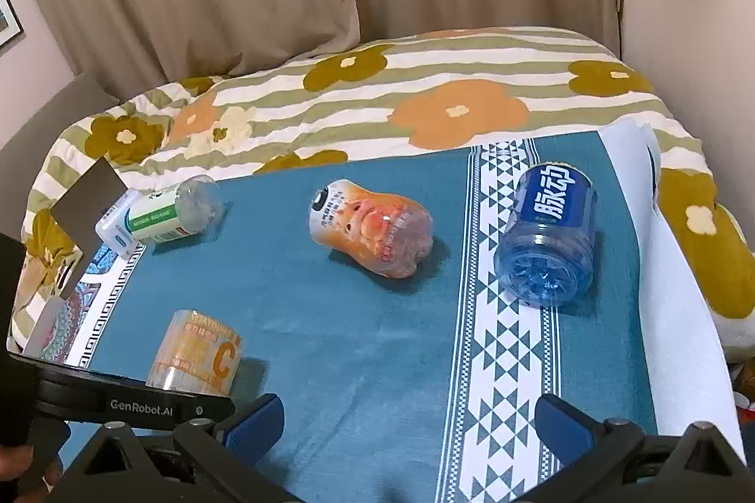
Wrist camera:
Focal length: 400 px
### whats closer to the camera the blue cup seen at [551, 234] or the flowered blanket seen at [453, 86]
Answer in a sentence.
Of the two, the blue cup seen at [551, 234] and the flowered blanket seen at [453, 86], the one nearest the camera is the blue cup.

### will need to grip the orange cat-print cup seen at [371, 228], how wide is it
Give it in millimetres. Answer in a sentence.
The breadth of the orange cat-print cup seen at [371, 228] is about 55 millimetres.

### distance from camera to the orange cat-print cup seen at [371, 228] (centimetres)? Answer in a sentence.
From the viewpoint of this photo, the orange cat-print cup seen at [371, 228] is 26.4 centimetres away.

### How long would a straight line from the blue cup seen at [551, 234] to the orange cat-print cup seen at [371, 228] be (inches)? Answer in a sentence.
The segment joining the blue cup seen at [551, 234] and the orange cat-print cup seen at [371, 228] has a length of 4.6 inches.

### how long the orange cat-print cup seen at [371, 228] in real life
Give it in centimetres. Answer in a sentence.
The maximum extent of the orange cat-print cup seen at [371, 228] is roughly 9.9 centimetres.

